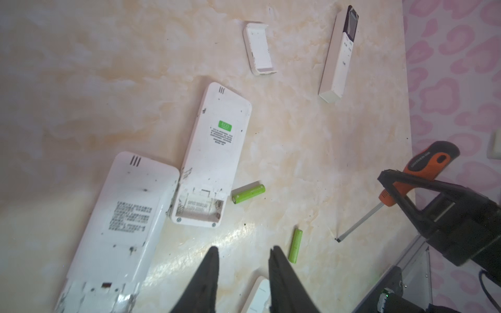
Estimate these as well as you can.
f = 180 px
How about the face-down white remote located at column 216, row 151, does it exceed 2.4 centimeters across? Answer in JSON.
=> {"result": true}
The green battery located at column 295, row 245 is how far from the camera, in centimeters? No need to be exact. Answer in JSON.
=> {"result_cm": 25}
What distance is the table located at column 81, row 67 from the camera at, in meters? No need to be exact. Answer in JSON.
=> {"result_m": 0.14}
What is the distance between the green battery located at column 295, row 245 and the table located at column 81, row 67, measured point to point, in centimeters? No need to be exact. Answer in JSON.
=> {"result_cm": 30}
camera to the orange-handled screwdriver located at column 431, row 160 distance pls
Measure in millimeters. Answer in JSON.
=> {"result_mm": 220}
